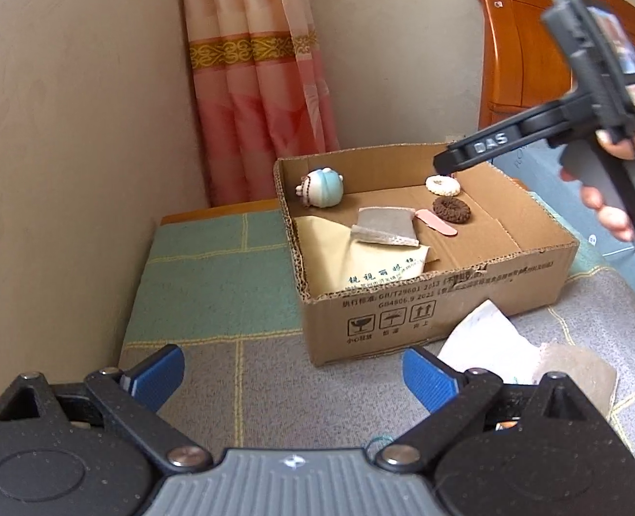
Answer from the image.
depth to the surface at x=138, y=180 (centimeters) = 41.6
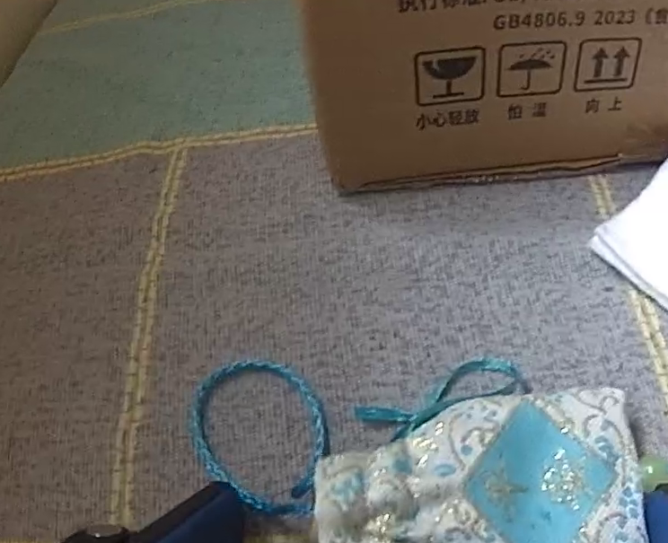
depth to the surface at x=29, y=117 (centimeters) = 28.5
